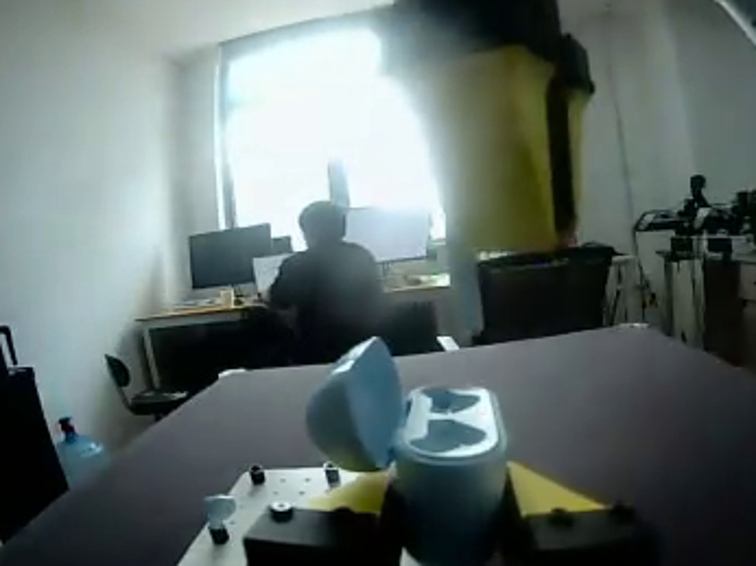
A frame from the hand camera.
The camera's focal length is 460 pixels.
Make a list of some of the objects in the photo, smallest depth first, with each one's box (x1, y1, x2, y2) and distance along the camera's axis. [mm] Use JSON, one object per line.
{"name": "blue water bottle", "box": [57, 417, 107, 487], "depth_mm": 1179}
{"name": "black office chair", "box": [474, 245, 616, 343], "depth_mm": 1264}
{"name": "black office chair", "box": [105, 354, 190, 420], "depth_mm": 1598}
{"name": "computer monitor", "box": [188, 223, 271, 291], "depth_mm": 2462}
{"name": "computer monitor", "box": [345, 208, 430, 262], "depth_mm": 2477}

